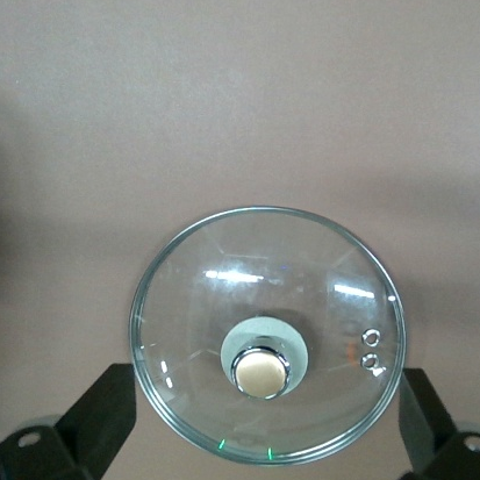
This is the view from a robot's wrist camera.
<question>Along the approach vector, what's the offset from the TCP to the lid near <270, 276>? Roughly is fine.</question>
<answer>22 cm ahead.</answer>
